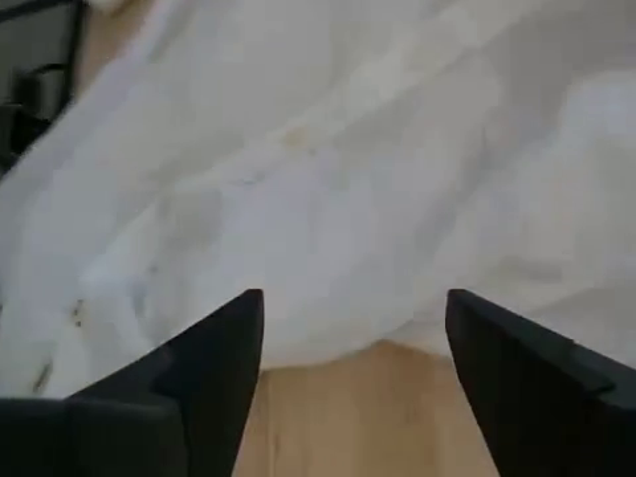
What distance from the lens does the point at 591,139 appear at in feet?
0.80

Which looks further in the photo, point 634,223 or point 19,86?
point 19,86

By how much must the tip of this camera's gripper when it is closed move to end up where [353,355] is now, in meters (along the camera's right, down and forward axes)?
(0.008, 0.051, 0.146)

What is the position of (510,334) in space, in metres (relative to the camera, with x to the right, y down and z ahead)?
(0.035, 0.018, 0.078)

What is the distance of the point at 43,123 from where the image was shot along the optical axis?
36.8 cm

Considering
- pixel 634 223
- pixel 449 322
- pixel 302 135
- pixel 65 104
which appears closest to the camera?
pixel 449 322

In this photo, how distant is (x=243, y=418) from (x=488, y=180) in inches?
8.63

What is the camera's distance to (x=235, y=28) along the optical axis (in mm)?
331

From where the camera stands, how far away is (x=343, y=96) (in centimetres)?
29.8

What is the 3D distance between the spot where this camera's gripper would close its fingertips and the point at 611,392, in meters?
0.06

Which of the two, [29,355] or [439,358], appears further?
[29,355]

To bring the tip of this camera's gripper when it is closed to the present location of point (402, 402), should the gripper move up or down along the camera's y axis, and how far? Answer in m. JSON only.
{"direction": "down", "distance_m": 0.073}

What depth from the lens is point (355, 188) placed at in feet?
0.90

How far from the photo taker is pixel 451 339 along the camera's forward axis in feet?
0.34

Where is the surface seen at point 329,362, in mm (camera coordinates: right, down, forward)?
(7, 74, 257)

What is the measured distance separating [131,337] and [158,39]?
236 mm

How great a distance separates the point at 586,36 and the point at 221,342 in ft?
0.98

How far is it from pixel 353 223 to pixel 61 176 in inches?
9.40

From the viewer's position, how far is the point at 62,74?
406 mm

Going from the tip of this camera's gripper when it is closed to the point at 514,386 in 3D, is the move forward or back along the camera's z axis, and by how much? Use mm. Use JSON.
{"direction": "back", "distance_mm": 33}

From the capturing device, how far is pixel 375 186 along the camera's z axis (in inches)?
10.73

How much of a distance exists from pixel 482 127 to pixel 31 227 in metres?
0.34

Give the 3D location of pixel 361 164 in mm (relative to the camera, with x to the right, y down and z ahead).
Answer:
(28, -48, 280)

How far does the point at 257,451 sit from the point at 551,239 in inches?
8.26

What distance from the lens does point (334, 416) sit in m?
0.25

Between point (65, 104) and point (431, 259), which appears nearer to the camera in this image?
point (431, 259)

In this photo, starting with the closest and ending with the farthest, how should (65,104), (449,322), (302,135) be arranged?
(449,322) → (302,135) → (65,104)
